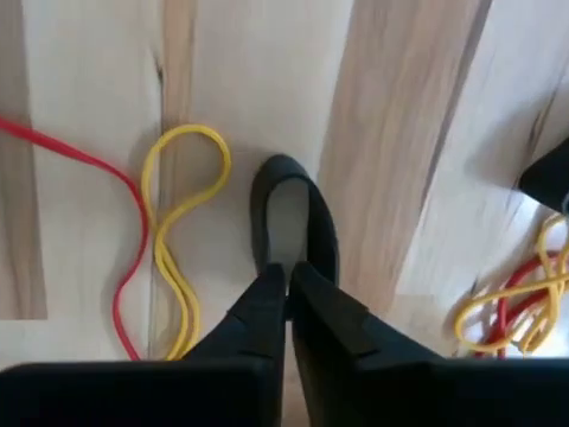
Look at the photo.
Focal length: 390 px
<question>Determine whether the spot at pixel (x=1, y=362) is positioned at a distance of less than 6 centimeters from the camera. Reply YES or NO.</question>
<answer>NO</answer>
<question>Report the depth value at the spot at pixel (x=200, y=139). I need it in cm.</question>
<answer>11.6 centimeters</answer>
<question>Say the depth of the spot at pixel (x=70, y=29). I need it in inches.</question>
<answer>3.8 inches</answer>
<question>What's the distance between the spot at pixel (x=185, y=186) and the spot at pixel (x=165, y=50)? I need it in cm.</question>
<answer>4.0 centimeters</answer>
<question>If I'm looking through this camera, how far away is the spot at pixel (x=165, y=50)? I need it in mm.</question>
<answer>103 millimeters</answer>
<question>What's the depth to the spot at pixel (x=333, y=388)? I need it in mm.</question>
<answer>66 millimeters</answer>
